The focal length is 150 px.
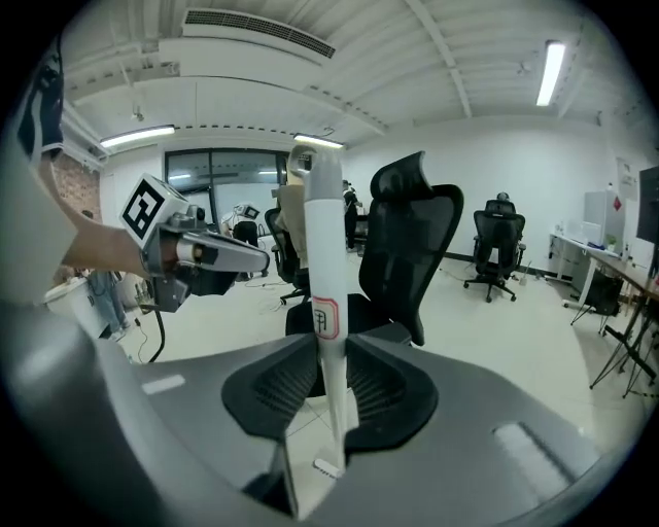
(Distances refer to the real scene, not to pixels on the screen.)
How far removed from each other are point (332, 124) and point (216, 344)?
158.18 inches

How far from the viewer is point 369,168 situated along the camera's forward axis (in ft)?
10.981

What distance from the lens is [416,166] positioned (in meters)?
0.414

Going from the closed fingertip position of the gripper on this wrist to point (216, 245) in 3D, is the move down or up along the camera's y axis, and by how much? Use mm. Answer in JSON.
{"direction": "up", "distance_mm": 68}

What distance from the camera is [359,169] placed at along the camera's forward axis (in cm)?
353.2

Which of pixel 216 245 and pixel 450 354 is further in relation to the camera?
pixel 450 354

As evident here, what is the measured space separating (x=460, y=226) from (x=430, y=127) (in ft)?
6.564

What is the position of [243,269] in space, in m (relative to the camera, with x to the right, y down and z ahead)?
(-0.103, 0.011, 0.163)

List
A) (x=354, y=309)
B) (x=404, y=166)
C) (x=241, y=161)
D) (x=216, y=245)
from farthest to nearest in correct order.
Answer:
(x=241, y=161), (x=354, y=309), (x=404, y=166), (x=216, y=245)

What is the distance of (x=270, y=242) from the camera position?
3.261 m

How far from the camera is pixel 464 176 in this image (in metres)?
2.038

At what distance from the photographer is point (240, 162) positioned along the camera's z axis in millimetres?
2800

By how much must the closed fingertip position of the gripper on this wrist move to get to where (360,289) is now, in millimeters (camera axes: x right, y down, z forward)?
(344, 325, 1801)

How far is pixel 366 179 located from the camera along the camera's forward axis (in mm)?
3490

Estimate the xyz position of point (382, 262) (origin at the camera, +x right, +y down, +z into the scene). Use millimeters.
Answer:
(217, 15, 679)

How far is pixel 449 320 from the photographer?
3.717ft

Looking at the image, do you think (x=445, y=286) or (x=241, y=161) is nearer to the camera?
(x=445, y=286)

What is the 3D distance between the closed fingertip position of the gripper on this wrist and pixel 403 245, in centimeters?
53.8

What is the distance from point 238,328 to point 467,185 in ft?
12.720

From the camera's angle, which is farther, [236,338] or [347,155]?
[347,155]

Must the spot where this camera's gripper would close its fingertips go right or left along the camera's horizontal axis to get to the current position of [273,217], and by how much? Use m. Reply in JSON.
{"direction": "left", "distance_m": 0.448}

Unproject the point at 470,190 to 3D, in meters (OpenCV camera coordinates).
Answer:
(2.363, -1.195, 2.055)

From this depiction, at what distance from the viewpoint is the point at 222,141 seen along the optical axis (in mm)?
2295

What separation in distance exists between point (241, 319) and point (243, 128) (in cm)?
344.4

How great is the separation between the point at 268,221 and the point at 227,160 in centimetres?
298.0

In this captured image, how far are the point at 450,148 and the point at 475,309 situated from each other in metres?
2.724

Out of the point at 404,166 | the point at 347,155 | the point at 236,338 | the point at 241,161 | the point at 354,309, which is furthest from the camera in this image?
the point at 347,155
